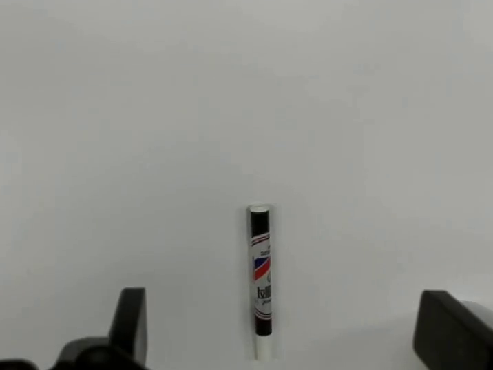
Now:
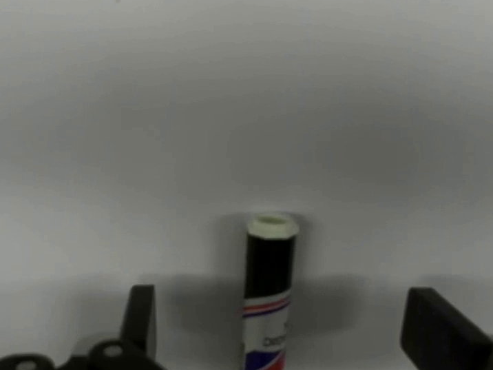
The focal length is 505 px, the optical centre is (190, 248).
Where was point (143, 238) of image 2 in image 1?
[210, 217]
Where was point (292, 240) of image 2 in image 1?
[268, 212]
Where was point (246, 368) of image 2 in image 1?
[255, 266]
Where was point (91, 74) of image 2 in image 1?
[189, 158]
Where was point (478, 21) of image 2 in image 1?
[324, 128]
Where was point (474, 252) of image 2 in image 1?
[342, 213]
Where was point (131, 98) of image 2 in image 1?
[204, 165]
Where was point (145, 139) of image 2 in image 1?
[209, 179]
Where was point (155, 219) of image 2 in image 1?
[214, 209]
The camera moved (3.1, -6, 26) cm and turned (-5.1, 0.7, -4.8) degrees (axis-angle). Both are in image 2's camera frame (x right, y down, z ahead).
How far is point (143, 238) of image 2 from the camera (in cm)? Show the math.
Match in image 1: (210, 217)
Lens distortion: small
With the camera's turn undone = (210, 217) rotated by (5.1, -0.7, 4.8) degrees = (208, 173)
Shift in x = 208 − 143 = 65 px
Pixels from centre = 208 − 190 = 18 px
Depth = (focal length × move right − pixels from centre × move ahead) / shift = (505 × 3.1 − 18 × 26) / 65 = (1565.5 − 468) / 65 = 1097.5 / 65 = 16.9 cm
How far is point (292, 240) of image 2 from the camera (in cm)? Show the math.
Match in image 1: (268, 212)
Lens distortion: small
With the camera's turn undone = (268, 212) rotated by (5.1, -0.7, 4.8) degrees = (267, 173)
Shift in y = 173 − 240 = -67 px
Pixels from centre = 173 − 248 = -75 px
Depth = (focal length × move down − pixels from centre × move ahead) / shift = (505 × (-6) − (-75) × 26) / (-67) = (-3030 − (-1950)) / (-67) = -1080 / (-67) = 16.1 cm
